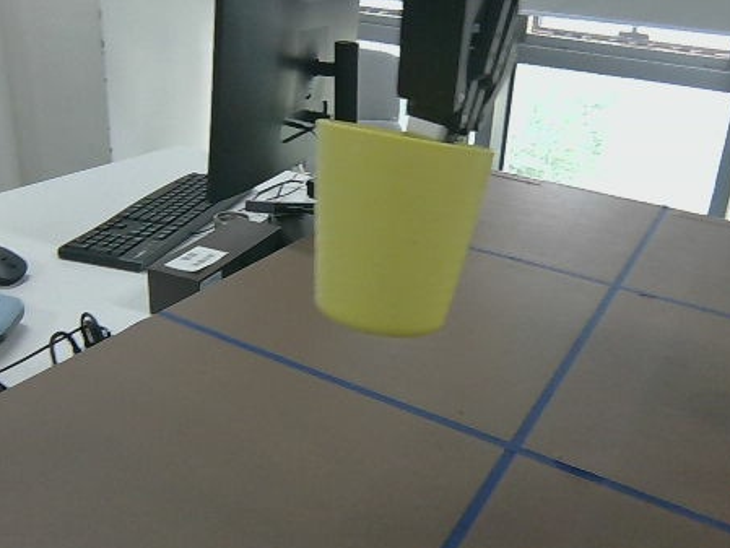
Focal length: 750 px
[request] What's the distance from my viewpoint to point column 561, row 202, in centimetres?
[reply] 125.3 centimetres
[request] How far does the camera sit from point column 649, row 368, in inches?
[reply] 30.5 inches
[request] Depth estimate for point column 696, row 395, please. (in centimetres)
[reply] 73.2 centimetres
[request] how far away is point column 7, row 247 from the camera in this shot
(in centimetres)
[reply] 115.9 centimetres
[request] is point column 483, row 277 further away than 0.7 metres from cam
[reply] yes
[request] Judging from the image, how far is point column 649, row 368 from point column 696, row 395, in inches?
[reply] 2.3 inches
